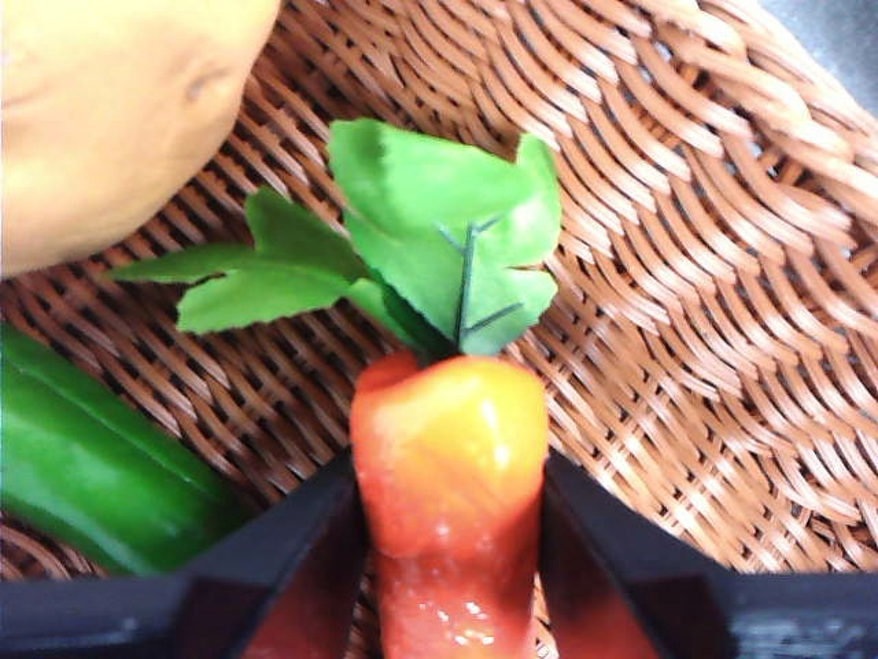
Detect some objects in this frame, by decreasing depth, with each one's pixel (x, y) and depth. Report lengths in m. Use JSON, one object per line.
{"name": "brown wicker basket", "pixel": [707, 349], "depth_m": 0.138}
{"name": "yellow toy potato", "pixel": [110, 107], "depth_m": 0.098}

